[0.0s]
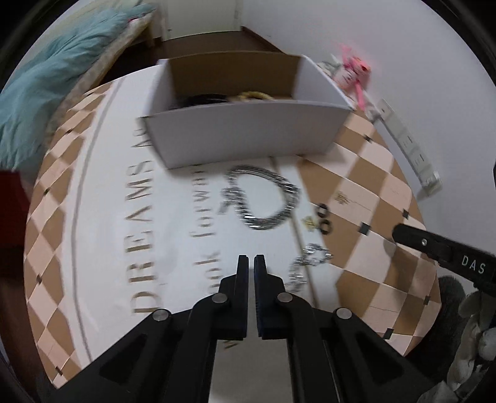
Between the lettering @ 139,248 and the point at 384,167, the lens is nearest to the lettering @ 139,248.
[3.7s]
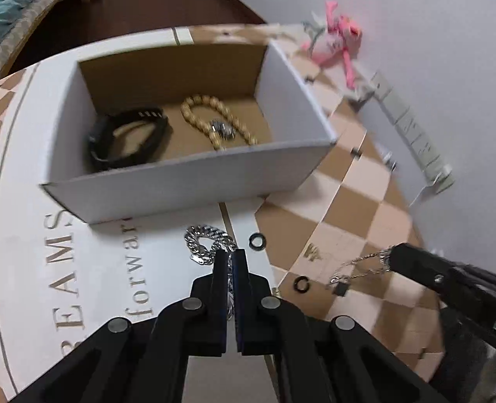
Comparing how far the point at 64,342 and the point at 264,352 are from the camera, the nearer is the point at 264,352.
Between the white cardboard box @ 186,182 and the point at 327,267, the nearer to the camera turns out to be the white cardboard box @ 186,182.
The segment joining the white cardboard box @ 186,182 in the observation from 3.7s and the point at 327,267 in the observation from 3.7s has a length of 130 mm.
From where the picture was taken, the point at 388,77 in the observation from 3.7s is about 611 mm away.
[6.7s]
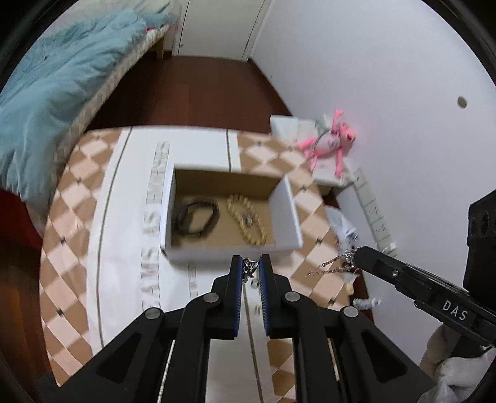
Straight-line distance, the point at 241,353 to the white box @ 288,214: 223 mm.
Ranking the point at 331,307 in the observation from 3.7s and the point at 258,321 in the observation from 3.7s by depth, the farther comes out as the point at 331,307 in the observation from 3.7s.
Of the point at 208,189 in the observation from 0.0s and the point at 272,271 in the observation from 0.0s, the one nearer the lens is the point at 272,271 in the observation from 0.0s.
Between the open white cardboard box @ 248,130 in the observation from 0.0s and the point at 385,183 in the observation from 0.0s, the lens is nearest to the open white cardboard box @ 248,130 in the observation from 0.0s.
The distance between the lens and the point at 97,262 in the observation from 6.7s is 212 mm.
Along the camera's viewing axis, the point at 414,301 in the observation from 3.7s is 188 mm out.
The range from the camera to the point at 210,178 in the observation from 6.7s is 285 mm.
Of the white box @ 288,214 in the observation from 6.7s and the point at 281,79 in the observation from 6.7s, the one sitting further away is the point at 281,79 in the observation from 6.7s.
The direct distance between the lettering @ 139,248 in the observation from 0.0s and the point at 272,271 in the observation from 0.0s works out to 114 mm.
